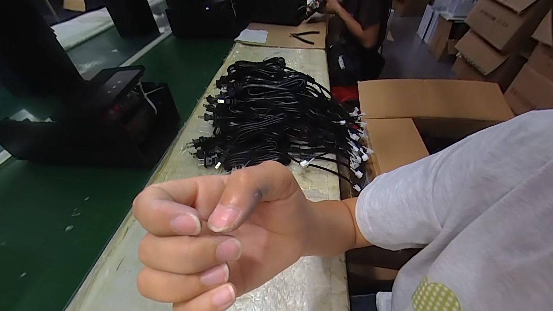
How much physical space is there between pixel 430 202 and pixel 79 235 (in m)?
0.605

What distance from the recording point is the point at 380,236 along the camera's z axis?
323 mm

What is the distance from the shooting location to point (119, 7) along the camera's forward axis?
3.927 feet

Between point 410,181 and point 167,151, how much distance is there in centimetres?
55.0

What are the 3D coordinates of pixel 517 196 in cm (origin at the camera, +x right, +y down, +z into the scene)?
(20.4, 3.5, 19.9)

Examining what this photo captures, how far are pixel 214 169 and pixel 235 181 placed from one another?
435 mm

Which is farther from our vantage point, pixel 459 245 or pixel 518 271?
pixel 459 245

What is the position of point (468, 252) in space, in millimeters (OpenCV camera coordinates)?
(190, 96, 232)

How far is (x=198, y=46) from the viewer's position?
131.5cm

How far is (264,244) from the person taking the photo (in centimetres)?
16.5

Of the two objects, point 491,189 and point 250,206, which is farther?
point 491,189

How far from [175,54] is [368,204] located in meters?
1.511

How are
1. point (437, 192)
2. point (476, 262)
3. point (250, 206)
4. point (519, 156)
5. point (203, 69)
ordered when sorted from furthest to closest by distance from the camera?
point (203, 69)
point (437, 192)
point (476, 262)
point (519, 156)
point (250, 206)

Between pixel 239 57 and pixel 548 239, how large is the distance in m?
1.013

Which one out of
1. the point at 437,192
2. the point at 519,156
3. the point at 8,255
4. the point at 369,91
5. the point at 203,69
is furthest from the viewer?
the point at 203,69

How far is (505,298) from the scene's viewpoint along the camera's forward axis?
0.647 feet

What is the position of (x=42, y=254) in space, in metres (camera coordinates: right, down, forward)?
(-0.434, 0.184, 0.435)

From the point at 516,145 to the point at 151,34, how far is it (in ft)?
5.107

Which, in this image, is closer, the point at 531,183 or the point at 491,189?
the point at 531,183

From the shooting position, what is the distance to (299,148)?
581mm

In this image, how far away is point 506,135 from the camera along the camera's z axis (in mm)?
216

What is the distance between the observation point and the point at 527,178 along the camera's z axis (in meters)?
0.195

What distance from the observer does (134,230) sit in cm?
43.3
